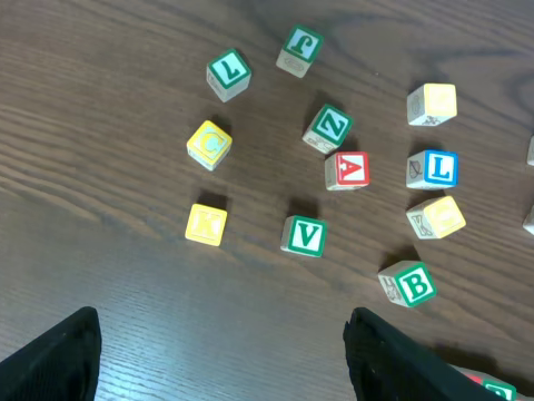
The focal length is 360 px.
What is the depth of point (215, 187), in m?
0.340
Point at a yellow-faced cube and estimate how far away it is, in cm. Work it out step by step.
Pixel: (207, 218)
Opposite edges: (189, 220), (224, 229)
Size in pixels = sqrt((224 - 189)^2 + (229 - 220)^2) = 36 px
Physical size: about 3.0 cm
Distance from the camera = focal length * physical size / size in pixels = 360 * 3.0 / 36 = 30.0 cm
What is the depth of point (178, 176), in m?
0.339
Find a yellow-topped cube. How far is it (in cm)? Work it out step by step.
Pixel: (436, 218)
Opposite edges: (427, 201), (444, 236)
Size in pixels = sqrt((444 - 427)^2 + (236 - 201)^2) = 39 px
Physical size: about 3.4 cm
Distance from the camera = focal length * physical size / size in pixels = 360 * 3.4 / 39 = 31.4 cm
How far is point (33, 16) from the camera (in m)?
0.353
